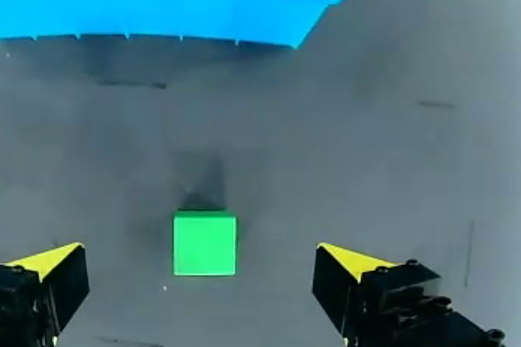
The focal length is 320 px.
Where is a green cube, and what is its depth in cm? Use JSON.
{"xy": [204, 234], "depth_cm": 14.2}
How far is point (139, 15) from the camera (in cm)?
15.9
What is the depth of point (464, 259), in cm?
16.9
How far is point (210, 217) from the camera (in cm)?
14.6
